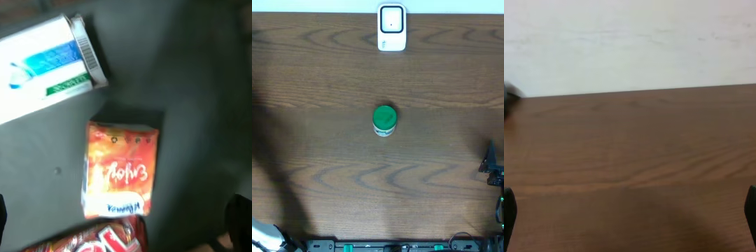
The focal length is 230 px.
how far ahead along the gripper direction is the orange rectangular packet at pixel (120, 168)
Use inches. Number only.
3
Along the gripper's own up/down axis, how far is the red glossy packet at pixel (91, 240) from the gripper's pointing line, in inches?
4 down
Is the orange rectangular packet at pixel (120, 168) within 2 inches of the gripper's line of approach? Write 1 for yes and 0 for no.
1
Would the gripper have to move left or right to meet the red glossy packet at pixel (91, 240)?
left
